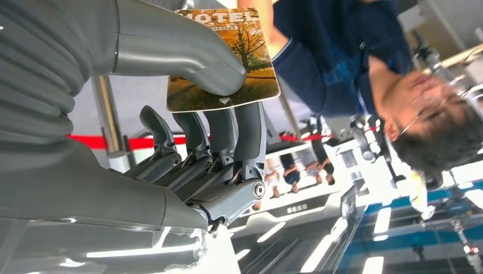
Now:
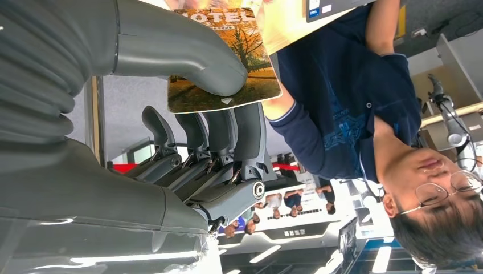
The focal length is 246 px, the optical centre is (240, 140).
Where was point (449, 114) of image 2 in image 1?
[435, 66]
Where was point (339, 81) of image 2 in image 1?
[334, 27]
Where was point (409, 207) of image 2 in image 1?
[408, 122]
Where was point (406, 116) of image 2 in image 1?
[397, 51]
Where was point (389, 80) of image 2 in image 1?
[378, 22]
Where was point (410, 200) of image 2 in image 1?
[408, 115]
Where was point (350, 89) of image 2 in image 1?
[344, 33]
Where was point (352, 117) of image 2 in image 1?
[348, 58]
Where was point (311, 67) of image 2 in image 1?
[308, 16]
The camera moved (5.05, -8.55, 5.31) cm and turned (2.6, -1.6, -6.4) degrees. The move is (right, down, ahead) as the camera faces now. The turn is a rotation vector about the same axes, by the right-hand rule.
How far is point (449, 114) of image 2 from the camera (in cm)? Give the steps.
Match in image 1: (435, 66)
Lens distortion: small
With the camera's turn undone = (435, 66) rotated by (-2.6, 1.6, 6.4) degrees = (451, 99)
Disparity in y = 99 - 114 = -15 px
Pixels from centre = 99 - 140 = -41 px
Depth = (focal length * move down - pixels from centre * move ahead) / disparity = (246 * (-8.55) - (-41) * 5.31) / (-15) = (-2103.3 - (-217.71)) / (-15) = -1885.59 / (-15) = 125.7 cm
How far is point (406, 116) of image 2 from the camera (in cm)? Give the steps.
Match in image 1: (397, 51)
Lens distortion: small
With the camera's turn undone = (397, 51) rotated by (-2.6, 1.6, 6.4) degrees = (413, 80)
Disparity in y = 80 - 116 = -36 px
Pixels from centre = 80 - 140 = -60 px
Depth = (focal length * move down - pixels from centre * move ahead) / disparity = (246 * (-8.55) - (-60) * 5.31) / (-36) = (-2103.3 - (-318.6)) / (-36) = -1784.7 / (-36) = 49.6 cm
